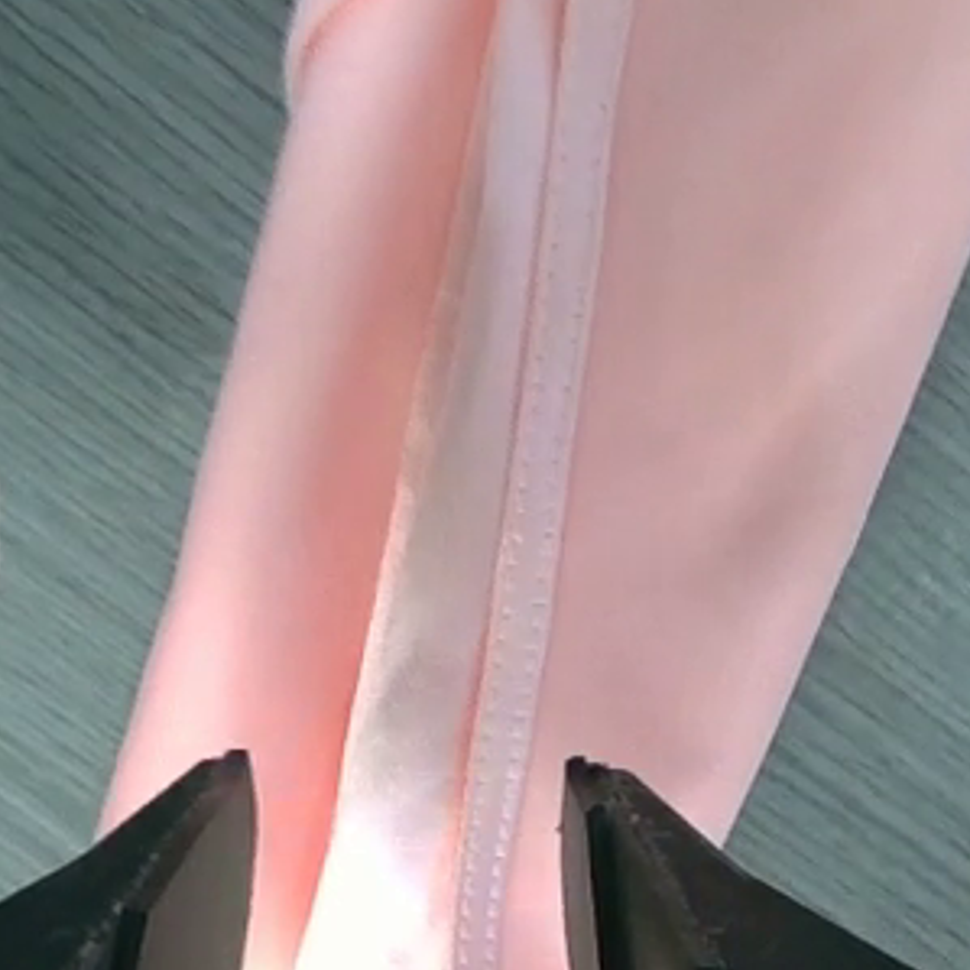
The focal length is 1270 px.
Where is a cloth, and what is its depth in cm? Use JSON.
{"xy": [647, 144], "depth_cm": 15.5}
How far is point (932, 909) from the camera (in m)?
0.202
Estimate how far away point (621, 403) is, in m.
0.165
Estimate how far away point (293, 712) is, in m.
0.181
